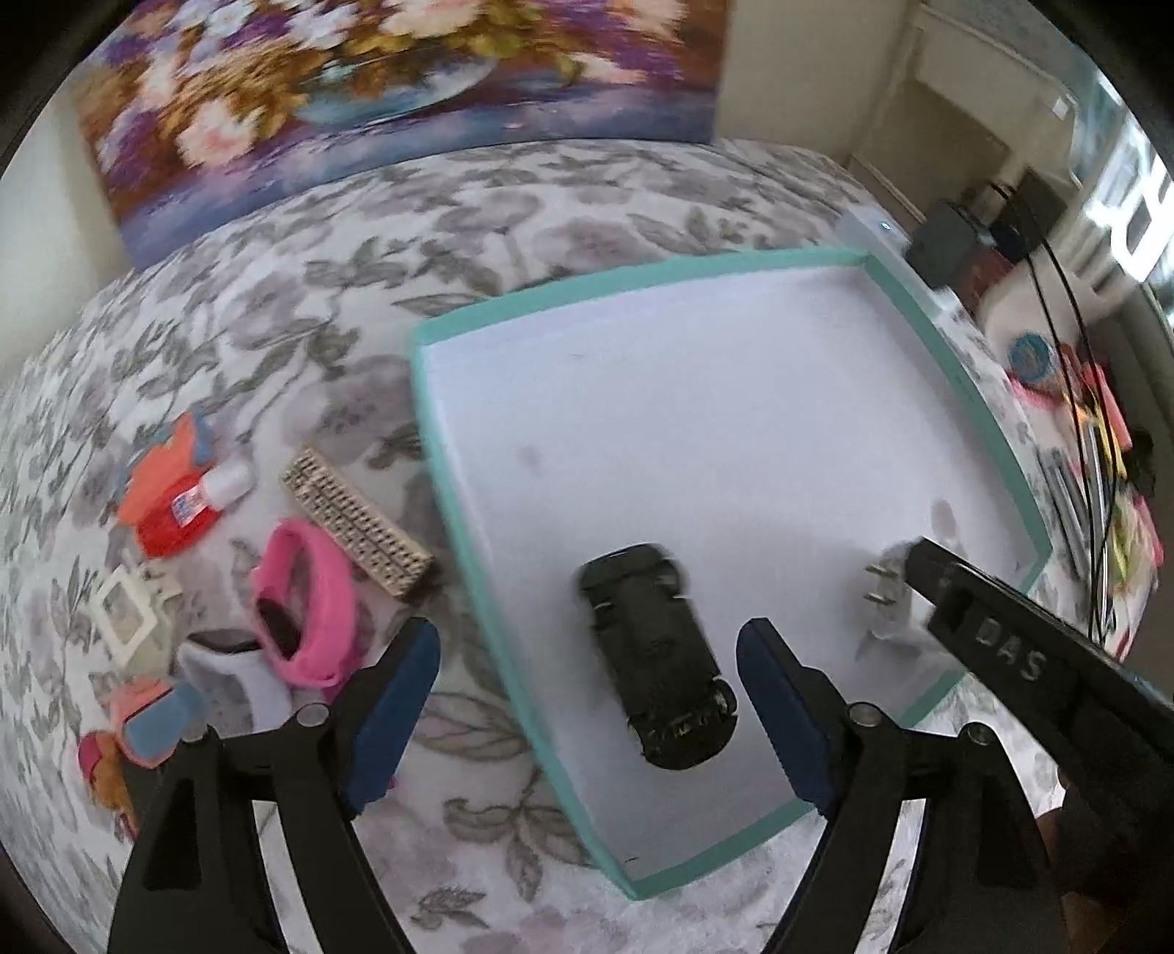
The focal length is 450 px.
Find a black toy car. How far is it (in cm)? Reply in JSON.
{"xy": [679, 700], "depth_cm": 12.6}
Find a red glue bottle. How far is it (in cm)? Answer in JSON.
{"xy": [197, 501], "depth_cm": 15.0}
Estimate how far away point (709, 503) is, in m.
0.181
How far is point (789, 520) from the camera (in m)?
0.181
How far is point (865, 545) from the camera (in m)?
0.180
